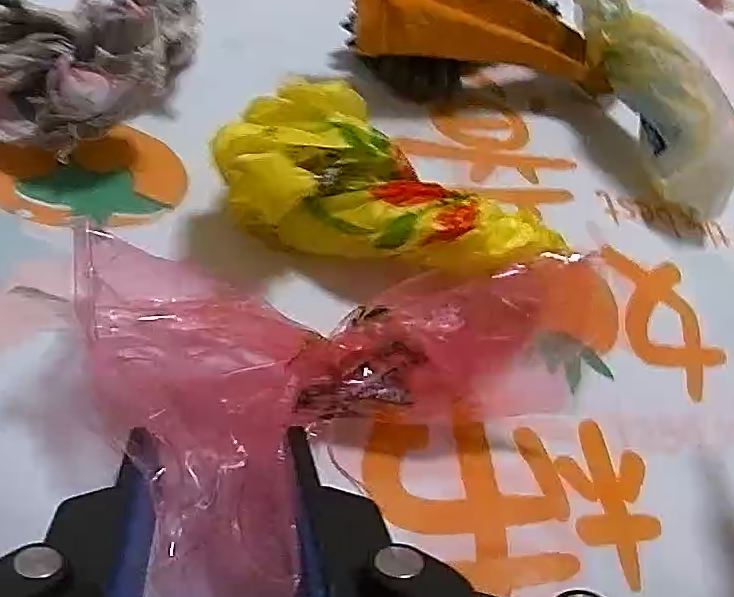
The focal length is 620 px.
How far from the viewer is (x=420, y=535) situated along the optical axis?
13.2 centimetres

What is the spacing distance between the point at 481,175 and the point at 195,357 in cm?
14.5

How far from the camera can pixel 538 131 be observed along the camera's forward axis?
0.832 ft

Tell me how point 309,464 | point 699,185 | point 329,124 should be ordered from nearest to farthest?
point 309,464 < point 329,124 < point 699,185

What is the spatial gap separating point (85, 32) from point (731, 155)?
24.7 cm

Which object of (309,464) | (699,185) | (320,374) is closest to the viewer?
(309,464)

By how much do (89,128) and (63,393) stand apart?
0.08 metres

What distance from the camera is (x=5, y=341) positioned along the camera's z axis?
0.13 m

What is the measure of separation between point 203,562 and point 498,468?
0.254 ft

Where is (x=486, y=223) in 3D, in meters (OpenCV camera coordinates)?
(0.033, -0.020, 0.165)

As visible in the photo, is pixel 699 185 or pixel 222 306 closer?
pixel 222 306

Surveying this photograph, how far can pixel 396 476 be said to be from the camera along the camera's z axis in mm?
141

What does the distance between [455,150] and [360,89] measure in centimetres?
4.6

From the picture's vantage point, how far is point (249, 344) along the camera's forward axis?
121mm

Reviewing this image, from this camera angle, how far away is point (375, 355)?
134mm

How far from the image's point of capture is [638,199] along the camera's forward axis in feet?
0.80

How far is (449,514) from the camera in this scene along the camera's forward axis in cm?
13.8

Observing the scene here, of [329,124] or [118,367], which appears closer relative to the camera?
[118,367]

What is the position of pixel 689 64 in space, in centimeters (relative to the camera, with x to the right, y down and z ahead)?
(13.6, -9.0, 21.2)

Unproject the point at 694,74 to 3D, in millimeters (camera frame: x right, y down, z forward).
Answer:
(138, -86, 213)

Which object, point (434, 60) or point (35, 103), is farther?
point (434, 60)

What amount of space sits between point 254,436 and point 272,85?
156mm

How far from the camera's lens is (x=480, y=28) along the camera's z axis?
0.22 m
